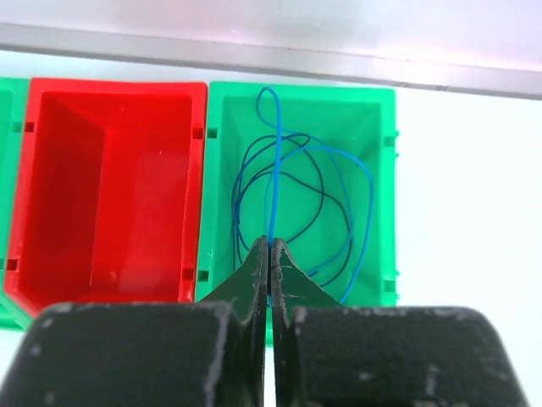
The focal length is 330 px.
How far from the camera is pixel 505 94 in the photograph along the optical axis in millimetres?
290

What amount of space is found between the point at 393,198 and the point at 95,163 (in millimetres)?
241

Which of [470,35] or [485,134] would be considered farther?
[485,134]

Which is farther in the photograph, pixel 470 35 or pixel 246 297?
pixel 470 35

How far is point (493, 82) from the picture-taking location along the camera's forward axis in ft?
0.958

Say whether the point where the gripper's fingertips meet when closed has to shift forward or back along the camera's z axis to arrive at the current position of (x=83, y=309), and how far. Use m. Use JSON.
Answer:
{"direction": "back", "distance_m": 0.115}

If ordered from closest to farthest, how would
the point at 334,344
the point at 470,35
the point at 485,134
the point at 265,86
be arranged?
the point at 334,344, the point at 265,86, the point at 470,35, the point at 485,134

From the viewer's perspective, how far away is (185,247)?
205 mm

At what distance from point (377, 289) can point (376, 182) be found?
68 millimetres

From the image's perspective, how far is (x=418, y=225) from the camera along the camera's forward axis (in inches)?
10.98

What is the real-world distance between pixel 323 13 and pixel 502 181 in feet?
0.670

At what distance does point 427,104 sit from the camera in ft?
0.952

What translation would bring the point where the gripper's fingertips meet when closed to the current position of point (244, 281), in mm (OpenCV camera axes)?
(-7, 4, -55)

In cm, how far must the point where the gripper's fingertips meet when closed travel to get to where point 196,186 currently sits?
8.2

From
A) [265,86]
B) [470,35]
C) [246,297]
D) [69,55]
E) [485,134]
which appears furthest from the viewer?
[69,55]

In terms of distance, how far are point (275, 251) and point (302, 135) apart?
14.8cm

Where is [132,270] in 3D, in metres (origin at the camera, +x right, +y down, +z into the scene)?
(-0.120, 0.055, 0.281)

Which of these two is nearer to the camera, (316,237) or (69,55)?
(316,237)

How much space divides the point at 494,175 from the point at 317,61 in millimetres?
186

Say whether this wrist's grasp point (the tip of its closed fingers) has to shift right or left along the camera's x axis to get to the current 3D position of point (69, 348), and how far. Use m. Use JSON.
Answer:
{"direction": "left", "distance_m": 0.018}

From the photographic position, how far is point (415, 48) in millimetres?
286

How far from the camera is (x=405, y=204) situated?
0.281 metres

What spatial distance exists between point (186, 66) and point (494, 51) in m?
0.272

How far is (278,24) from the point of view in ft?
0.908

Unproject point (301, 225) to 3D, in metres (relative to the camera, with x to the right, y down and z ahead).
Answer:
(0.024, 0.016, 0.280)

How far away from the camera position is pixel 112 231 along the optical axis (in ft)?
0.934

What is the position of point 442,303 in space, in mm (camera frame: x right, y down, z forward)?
(140, 80, 272)
